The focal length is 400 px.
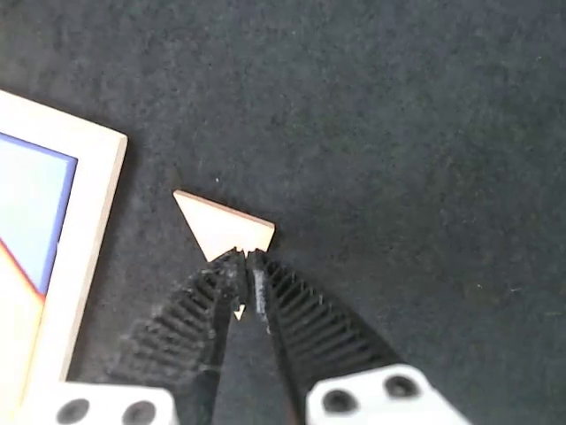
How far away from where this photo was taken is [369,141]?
13.3cm

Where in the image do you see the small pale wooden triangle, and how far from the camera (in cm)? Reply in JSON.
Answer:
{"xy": [222, 222], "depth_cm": 13.3}

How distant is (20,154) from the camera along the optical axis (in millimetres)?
120

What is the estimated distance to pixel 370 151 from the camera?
0.438ft

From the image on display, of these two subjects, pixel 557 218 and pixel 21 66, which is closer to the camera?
pixel 21 66

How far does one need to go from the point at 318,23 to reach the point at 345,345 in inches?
3.68

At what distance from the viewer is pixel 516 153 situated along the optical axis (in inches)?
5.39

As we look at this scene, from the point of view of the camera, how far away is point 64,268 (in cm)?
13.0

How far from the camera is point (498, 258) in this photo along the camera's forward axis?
0.15m

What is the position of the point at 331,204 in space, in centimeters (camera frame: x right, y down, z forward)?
(1.8, 0.0, 13.7)

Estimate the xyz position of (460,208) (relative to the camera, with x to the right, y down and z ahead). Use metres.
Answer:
(0.063, 0.001, 0.140)

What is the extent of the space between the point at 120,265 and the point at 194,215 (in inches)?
1.27

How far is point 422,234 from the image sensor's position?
14.2 centimetres

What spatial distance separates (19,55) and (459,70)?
0.447ft

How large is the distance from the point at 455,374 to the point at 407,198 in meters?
0.07

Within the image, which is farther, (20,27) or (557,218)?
(557,218)

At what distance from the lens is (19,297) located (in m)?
0.13
